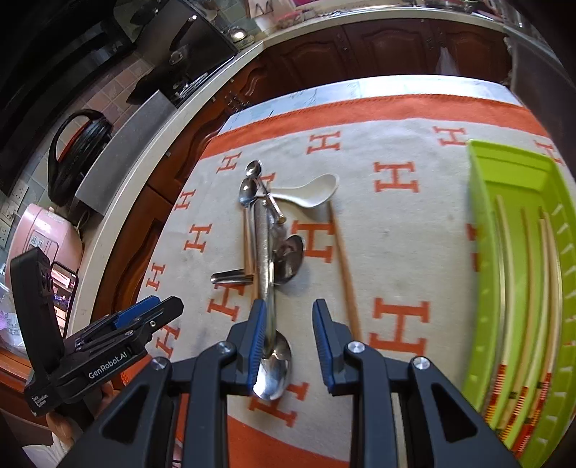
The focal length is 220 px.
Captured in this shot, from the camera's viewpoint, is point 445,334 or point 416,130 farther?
point 416,130

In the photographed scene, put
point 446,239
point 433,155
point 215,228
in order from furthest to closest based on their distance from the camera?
point 215,228
point 433,155
point 446,239

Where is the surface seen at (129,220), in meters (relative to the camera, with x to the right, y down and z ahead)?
(-0.334, -0.058, 0.372)

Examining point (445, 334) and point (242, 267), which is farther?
point (242, 267)

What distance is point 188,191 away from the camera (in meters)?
0.38

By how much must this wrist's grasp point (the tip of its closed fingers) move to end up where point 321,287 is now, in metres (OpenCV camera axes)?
(0.027, -0.003, 0.058)

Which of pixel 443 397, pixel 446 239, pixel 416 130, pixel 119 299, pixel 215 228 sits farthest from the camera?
pixel 119 299

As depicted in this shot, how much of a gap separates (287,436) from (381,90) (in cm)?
48.1

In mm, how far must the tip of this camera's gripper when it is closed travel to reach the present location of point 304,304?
60

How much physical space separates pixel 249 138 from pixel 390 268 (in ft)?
1.08

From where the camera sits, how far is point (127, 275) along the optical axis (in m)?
0.38

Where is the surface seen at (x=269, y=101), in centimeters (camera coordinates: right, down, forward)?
(-4.5, -34.4, 43.1)

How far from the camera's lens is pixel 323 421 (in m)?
0.13

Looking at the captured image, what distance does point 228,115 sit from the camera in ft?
1.91

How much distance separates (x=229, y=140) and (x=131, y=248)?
0.31 meters

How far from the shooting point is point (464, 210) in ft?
0.50

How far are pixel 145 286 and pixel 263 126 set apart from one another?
35.3cm

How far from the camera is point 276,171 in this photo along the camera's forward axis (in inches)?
11.10

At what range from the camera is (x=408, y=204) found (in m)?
0.18

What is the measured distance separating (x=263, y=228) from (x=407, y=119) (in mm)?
239

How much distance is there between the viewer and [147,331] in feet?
0.44

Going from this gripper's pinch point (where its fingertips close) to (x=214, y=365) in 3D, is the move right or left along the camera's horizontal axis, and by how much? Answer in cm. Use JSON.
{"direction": "left", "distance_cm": 2.7}

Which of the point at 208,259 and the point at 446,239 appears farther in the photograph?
the point at 208,259

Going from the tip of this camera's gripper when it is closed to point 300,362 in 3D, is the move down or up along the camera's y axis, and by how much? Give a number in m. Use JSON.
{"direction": "down", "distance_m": 0.058}

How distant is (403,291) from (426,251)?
4.0 centimetres

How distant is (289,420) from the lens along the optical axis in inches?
5.64

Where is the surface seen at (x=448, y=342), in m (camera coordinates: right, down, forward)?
(0.118, 0.069, 0.120)
